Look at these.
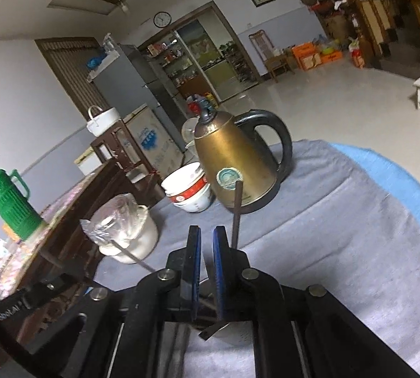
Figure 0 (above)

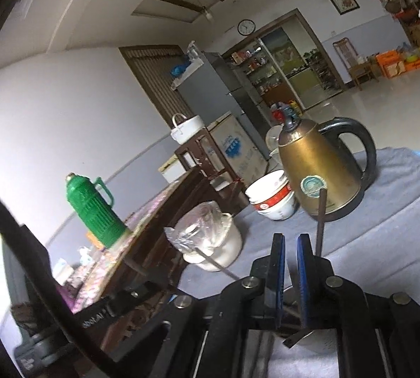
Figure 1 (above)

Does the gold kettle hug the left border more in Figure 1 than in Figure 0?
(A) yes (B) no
B
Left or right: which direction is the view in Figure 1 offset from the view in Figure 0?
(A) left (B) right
A
